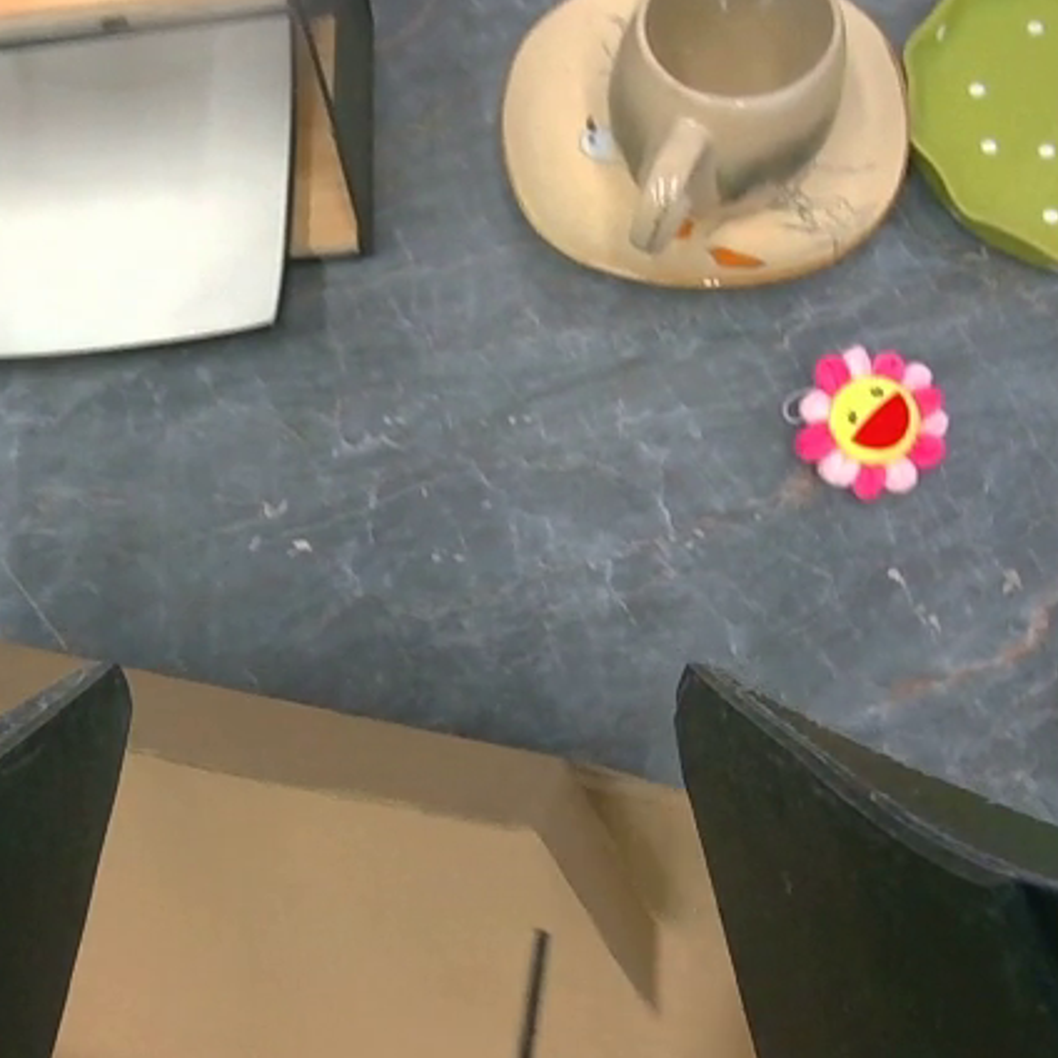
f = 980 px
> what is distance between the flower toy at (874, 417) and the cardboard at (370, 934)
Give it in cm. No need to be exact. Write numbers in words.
Thirty centimetres.
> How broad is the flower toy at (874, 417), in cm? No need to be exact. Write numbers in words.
Seven centimetres.
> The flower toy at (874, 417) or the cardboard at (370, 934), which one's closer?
The cardboard.
